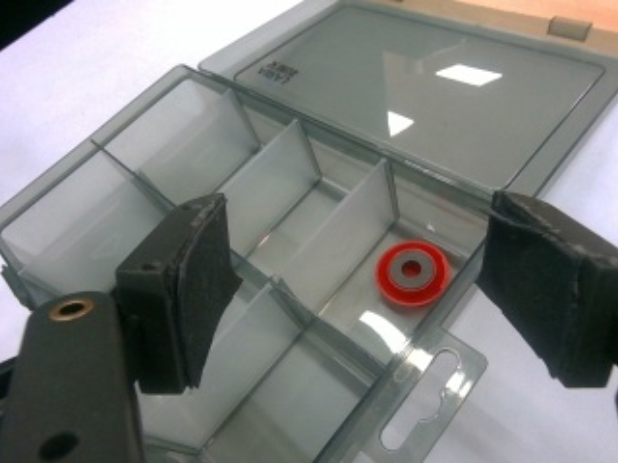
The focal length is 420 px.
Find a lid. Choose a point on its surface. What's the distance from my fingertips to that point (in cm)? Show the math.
Where the fingertips would meet: at (360, 255), depth ~ 11.2 cm
Lid: at (472, 87), depth ~ 22.8 cm
Forward = object depth - fingertip depth = 22.8 - 11.2 = 11.6 cm
Right of the fingertips ~ 7.0 cm
Down from the fingertips ~ -8.5 cm
Straight-line distance = sqrt(forward**2 + right**2 + down**2) = sqrt(11.6**2 + 7.0**2 + (-8.5)**2) = 16.0 cm
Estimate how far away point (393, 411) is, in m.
0.12
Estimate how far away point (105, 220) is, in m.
0.19
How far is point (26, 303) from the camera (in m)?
0.18
